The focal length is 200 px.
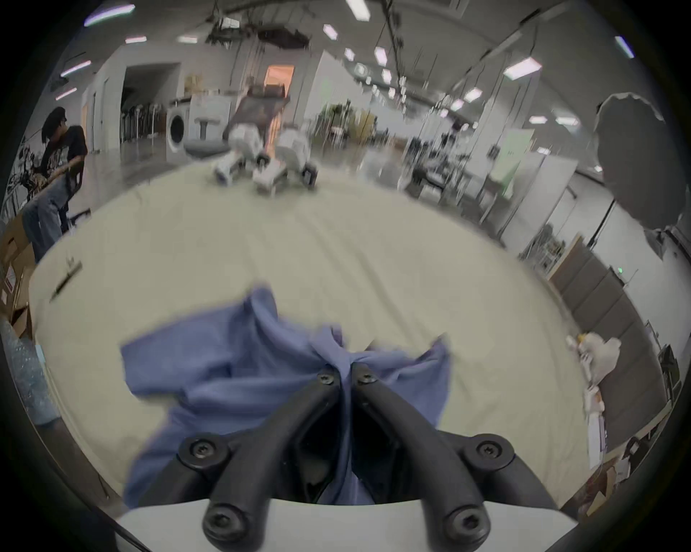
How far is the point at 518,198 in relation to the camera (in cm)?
248.8

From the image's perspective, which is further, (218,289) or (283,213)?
(283,213)

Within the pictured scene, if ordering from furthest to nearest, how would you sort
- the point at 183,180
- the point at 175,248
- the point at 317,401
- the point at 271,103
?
the point at 271,103, the point at 183,180, the point at 175,248, the point at 317,401

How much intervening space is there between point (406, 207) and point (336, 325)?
2.229ft

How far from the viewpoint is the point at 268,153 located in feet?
1.940

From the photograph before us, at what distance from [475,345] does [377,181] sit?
3210 mm

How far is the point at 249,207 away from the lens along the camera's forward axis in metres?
0.444

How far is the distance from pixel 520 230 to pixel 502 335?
3.056 meters

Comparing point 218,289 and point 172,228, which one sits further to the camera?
point 172,228

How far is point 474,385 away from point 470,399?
3.1 cm

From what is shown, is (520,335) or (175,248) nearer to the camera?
(175,248)

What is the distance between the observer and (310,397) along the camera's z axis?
2.85 inches

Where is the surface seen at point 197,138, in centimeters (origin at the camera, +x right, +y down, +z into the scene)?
(-112.8, -104.6, 103.6)

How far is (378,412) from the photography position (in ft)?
0.216

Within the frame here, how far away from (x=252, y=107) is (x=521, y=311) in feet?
7.299

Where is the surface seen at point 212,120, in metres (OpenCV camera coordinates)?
(-1.084, -1.259, 1.085)

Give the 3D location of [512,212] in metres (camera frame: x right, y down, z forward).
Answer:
(2.820, -1.093, 2.604)

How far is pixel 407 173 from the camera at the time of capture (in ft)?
14.526

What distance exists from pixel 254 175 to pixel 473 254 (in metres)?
0.788

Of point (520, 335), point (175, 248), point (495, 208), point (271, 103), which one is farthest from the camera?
point (495, 208)

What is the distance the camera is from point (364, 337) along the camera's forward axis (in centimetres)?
28.6

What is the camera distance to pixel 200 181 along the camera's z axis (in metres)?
0.488

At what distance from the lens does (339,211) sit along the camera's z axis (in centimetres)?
55.6
